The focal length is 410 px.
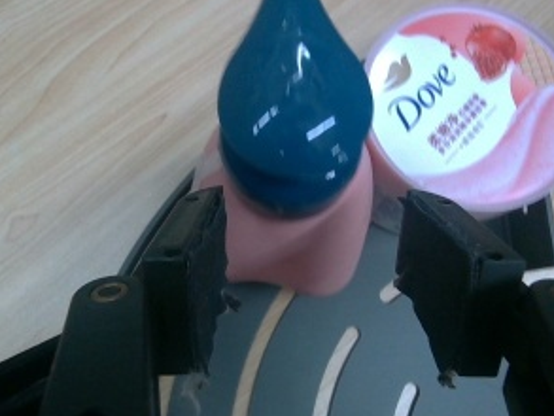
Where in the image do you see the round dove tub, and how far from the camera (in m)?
(481, 104), 0.172 m

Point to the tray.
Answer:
(348, 379)

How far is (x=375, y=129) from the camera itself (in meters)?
0.168

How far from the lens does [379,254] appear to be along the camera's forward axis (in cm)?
22.7

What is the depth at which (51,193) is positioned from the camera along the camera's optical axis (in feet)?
0.758

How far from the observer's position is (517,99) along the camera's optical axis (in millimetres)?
173

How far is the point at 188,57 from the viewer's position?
0.254 m

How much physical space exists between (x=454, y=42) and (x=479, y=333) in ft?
0.476

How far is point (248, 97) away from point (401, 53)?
11.2 cm

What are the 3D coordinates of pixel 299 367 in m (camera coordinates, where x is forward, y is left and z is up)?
(0.212, -0.012, -0.083)

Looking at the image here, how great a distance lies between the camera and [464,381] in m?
0.211

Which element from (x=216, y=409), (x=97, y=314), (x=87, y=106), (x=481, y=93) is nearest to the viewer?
(x=97, y=314)

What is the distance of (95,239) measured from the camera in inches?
8.88

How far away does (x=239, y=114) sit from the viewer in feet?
0.302

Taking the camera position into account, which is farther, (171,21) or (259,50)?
(171,21)

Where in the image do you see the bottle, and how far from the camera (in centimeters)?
(290, 171), 9.5 centimeters

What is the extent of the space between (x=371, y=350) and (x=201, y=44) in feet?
0.676

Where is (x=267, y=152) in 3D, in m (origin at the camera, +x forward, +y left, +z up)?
(0.093, 0.002, 0.013)

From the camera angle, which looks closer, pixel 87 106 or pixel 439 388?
pixel 439 388

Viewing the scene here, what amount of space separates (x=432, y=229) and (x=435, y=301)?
0.015 m
